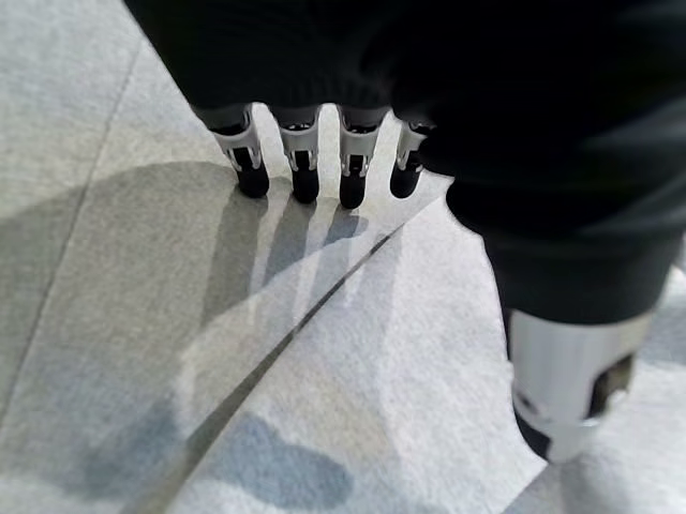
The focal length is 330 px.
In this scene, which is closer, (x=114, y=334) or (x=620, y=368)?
(x=620, y=368)

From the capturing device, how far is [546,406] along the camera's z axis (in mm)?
81

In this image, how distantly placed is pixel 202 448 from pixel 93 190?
115 mm

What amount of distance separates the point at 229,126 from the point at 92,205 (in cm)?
7.6

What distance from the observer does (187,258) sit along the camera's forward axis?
14.7cm

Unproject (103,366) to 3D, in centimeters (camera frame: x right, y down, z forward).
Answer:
(-9.4, 3.5, 13.0)

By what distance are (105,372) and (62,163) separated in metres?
0.087

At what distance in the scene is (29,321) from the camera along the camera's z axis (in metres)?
0.127

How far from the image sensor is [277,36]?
61 millimetres

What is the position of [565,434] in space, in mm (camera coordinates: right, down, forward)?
(54, 39, 83)

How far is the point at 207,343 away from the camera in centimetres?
14.1

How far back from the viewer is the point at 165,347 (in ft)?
0.448

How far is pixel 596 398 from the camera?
7.5cm

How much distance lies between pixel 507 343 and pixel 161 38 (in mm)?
106

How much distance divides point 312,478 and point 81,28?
0.211 m

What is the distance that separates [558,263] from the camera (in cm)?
6.1

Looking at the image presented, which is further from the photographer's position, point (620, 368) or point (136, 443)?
point (136, 443)

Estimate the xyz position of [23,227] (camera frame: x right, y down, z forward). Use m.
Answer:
(-0.125, -0.019, 0.129)

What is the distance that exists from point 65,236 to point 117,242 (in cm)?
1.8

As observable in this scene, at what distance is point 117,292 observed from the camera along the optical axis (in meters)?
0.137

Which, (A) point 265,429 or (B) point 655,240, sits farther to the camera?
(A) point 265,429
